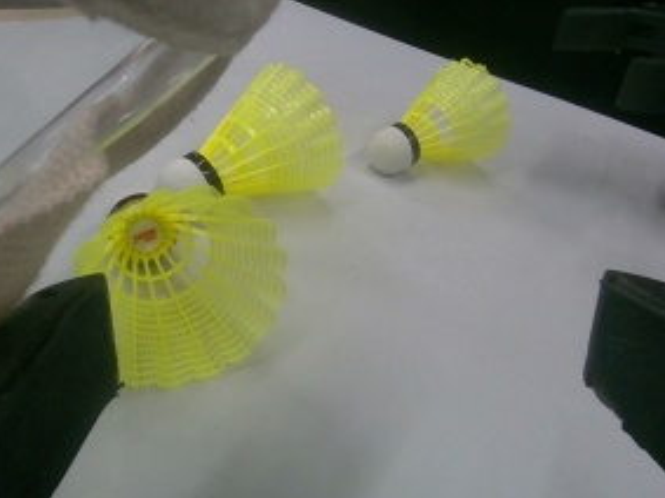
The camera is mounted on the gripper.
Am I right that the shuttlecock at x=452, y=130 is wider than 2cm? yes
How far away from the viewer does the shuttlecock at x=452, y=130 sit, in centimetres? The shuttlecock at x=452, y=130 lies at roughly 29.5cm from the camera.
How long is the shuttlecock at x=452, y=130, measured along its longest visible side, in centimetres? Taking its longest dimension, the shuttlecock at x=452, y=130 measures about 6.9cm.
